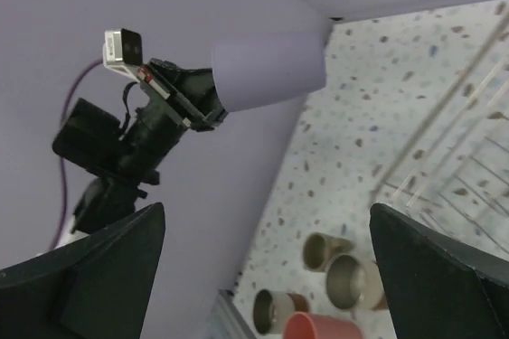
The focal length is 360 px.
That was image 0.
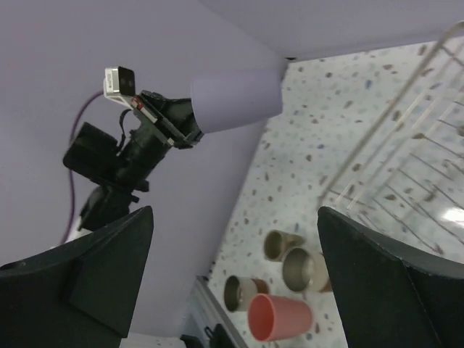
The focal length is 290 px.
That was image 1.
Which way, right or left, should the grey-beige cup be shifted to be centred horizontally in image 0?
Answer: Left.
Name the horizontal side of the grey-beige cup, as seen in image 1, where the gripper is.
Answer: Left.
